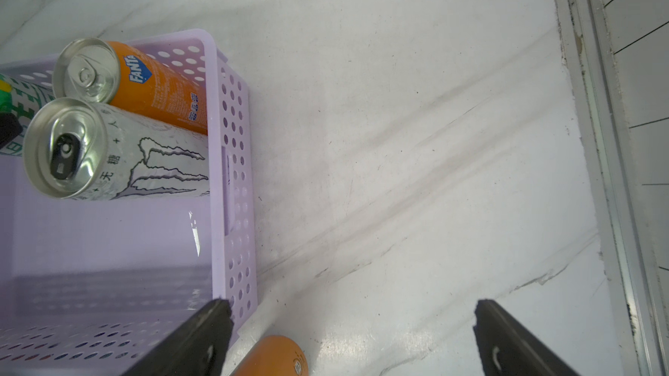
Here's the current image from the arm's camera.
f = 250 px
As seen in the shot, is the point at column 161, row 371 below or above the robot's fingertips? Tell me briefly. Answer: The point at column 161, row 371 appears below the robot's fingertips in the shot.
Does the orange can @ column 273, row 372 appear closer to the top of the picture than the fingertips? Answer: No.
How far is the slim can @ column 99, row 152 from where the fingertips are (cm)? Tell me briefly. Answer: 16.4 centimetres, roughly.
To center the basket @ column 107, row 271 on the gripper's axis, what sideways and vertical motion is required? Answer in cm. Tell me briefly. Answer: You'd move 28.7 centimetres left and 14.3 centimetres down.
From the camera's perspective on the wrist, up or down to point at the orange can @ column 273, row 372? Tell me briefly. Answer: Should be down.
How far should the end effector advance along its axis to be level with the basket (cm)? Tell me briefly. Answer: 14.8 centimetres ahead.
